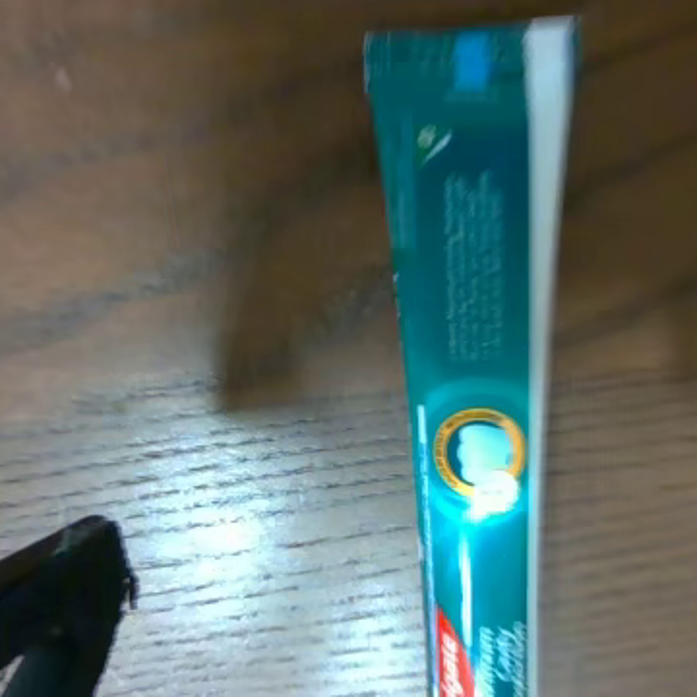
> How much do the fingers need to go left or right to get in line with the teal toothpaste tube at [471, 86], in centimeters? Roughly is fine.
Right by 1 centimeter
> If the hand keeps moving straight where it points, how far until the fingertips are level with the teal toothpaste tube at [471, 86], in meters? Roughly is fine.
0.04 meters
